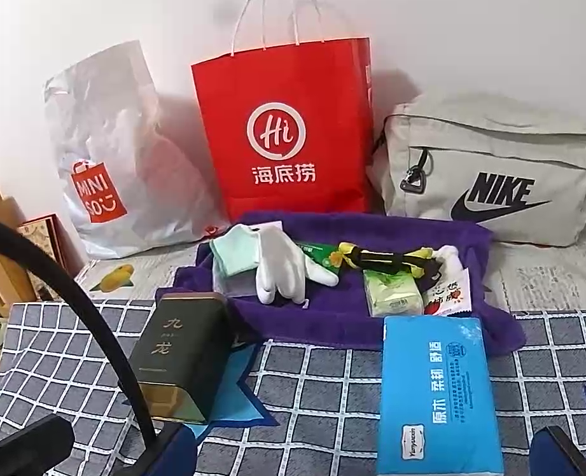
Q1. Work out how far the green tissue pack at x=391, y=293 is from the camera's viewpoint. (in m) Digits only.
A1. 0.398

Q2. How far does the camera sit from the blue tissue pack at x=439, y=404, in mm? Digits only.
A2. 244

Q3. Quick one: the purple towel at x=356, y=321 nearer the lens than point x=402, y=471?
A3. No

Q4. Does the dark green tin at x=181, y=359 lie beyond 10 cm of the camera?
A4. Yes

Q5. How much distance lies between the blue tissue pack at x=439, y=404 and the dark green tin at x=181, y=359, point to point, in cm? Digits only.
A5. 22.0

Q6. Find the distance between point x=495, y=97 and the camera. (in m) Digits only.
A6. 0.517

